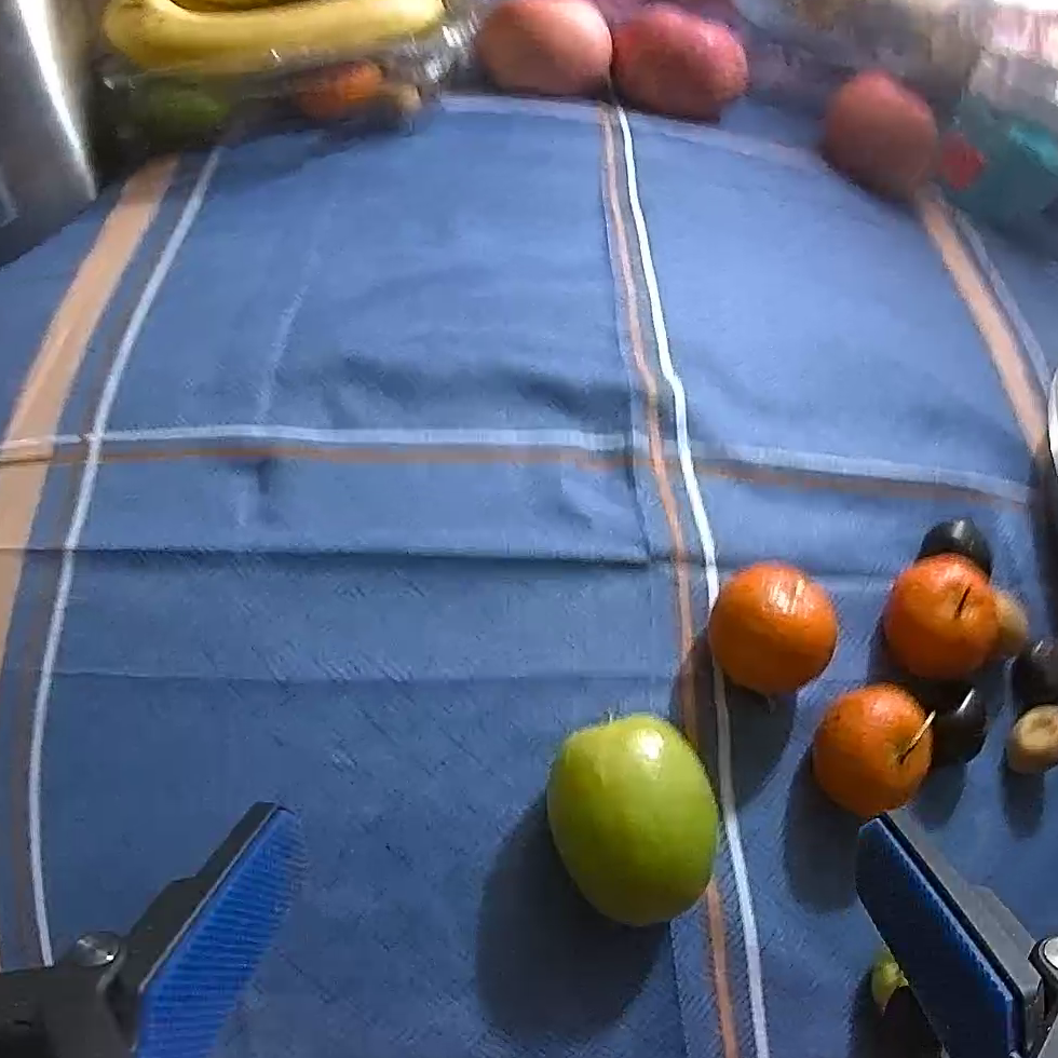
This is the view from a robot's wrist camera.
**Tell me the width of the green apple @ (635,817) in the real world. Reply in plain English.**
The breadth of the green apple @ (635,817) is about 3.9 centimetres.

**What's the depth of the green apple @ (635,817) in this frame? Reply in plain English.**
The green apple @ (635,817) has a depth from the camera of 13.8 centimetres.

